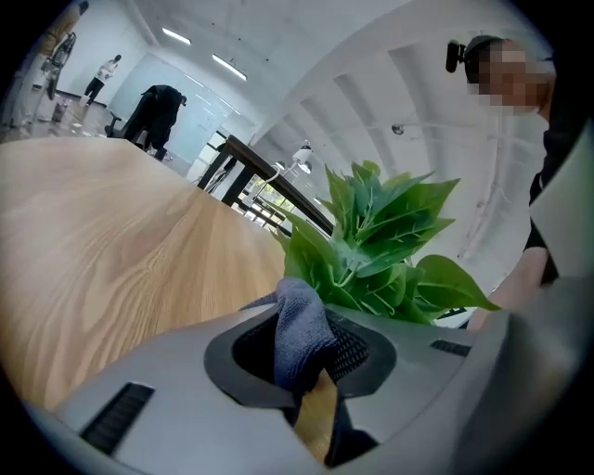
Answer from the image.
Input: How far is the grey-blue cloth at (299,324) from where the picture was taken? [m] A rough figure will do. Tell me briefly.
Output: The grey-blue cloth at (299,324) lies at roughly 0.08 metres from the camera.
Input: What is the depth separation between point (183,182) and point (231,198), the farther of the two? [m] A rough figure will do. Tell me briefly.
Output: The distance from the camera to point (231,198) exceeds that to point (183,182) by 0.26 metres.
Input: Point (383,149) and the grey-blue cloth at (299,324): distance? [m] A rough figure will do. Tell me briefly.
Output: The distance of point (383,149) from the grey-blue cloth at (299,324) is about 4.27 metres.
